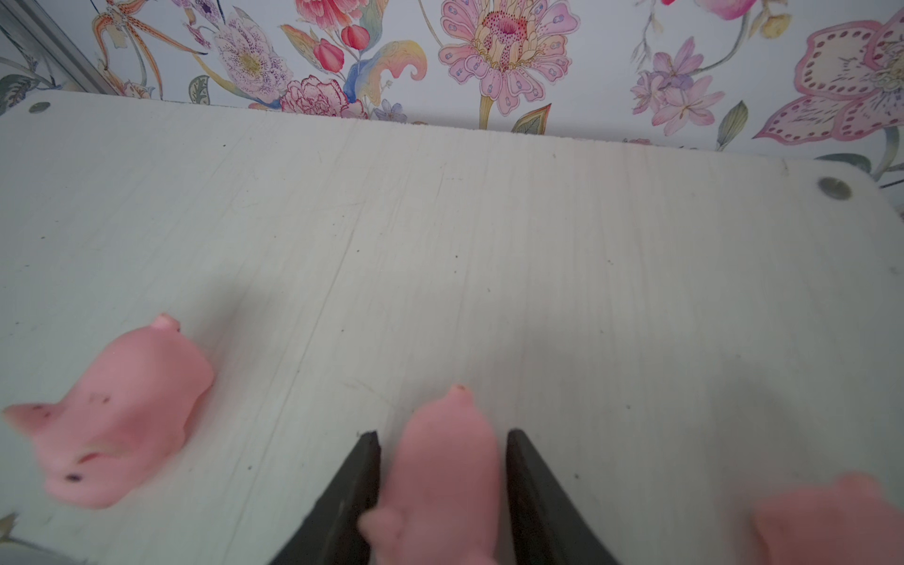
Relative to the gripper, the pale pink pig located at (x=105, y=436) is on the left.
